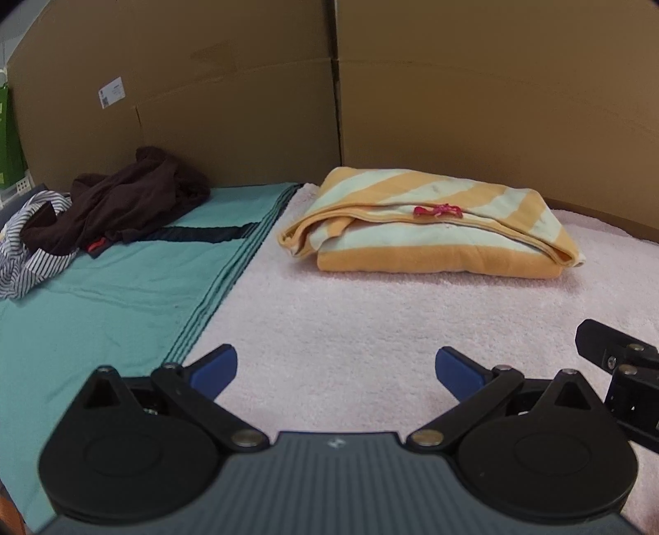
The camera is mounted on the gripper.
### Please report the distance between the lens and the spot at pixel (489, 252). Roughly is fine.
21 cm.

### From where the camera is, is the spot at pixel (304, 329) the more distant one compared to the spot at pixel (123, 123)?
No.

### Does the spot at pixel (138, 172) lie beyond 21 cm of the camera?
Yes.

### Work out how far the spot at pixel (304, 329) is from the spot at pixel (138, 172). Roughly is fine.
36 cm.

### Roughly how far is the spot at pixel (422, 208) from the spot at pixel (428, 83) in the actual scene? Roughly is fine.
15 cm.

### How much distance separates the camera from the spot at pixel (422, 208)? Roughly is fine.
23 cm.

